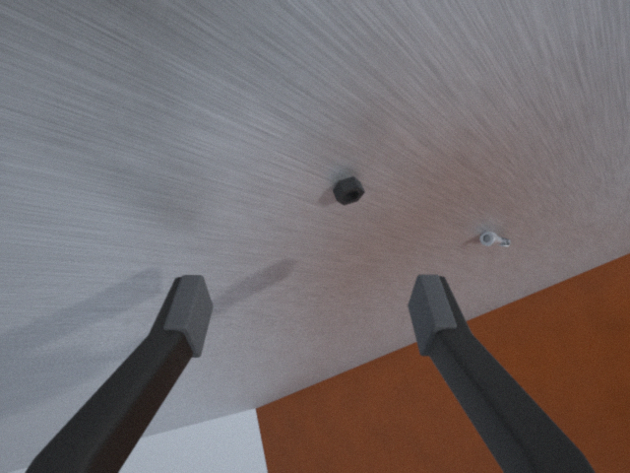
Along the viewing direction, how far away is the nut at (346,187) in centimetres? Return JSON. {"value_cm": 12.1}
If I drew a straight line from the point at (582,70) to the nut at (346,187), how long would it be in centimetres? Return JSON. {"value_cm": 8.4}
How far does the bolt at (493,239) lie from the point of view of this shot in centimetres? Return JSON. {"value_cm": 21.3}
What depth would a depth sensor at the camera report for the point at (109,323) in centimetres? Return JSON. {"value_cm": 17.3}
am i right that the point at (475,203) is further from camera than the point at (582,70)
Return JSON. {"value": true}
